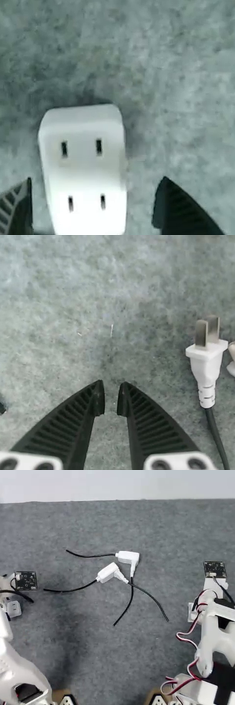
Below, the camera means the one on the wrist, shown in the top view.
camera range to the white outlet socket at pixel (82, 172): 120 millimeters
camera range to the point at (148, 220): 154 millimeters
camera range to the point at (139, 195): 149 millimeters
camera range to the point at (17, 126): 137 millimeters
camera range to the point at (234, 139): 139 millimeters
camera range to the point at (29, 27): 123 millimeters
direct distance the point at (148, 220)–the white outlet socket at pixel (82, 172): 50 millimeters
